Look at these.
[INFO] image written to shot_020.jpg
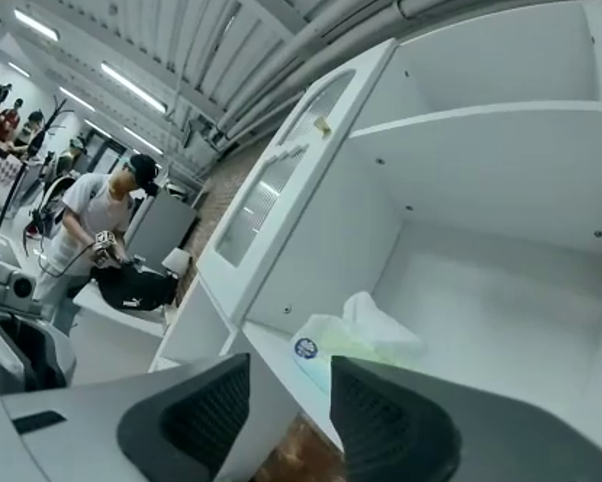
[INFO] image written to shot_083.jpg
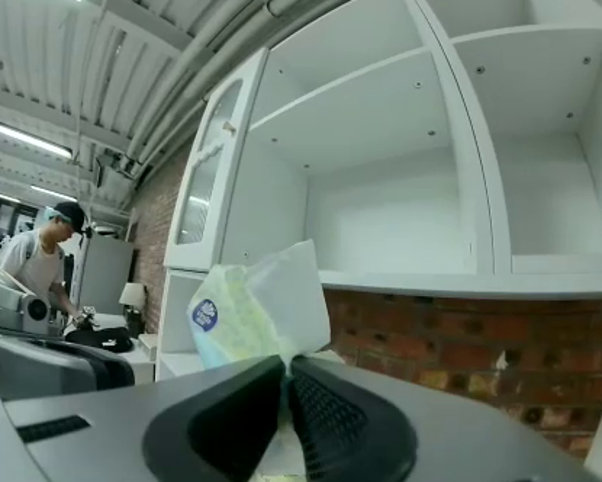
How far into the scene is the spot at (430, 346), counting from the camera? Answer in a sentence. The spot at (430, 346) lies at roughly 401 mm from the camera.
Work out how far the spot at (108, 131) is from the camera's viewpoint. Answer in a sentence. Along the camera's viewing axis, the spot at (108, 131) is 2175 mm out.
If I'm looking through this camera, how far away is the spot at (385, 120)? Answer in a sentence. Seen from the camera, the spot at (385, 120) lies at a depth of 387 mm.
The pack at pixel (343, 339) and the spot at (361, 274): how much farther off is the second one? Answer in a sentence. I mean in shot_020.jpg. The spot at (361, 274) is more remote from the camera than the pack at pixel (343, 339) by 201 mm.
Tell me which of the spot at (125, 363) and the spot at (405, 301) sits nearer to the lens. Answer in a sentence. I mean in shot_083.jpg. Weighing the spot at (125, 363) against the spot at (405, 301) for camera distance, the nearer is the spot at (125, 363).
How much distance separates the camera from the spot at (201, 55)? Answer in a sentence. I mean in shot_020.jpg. Relative to the camera, the spot at (201, 55) sits at a depth of 1842 mm.
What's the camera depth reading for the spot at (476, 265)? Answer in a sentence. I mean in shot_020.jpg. Along the camera's viewing axis, the spot at (476, 265) is 318 mm out.
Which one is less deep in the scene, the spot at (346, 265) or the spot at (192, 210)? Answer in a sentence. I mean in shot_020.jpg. Weighing the spot at (346, 265) against the spot at (192, 210) for camera distance, the nearer is the spot at (346, 265).
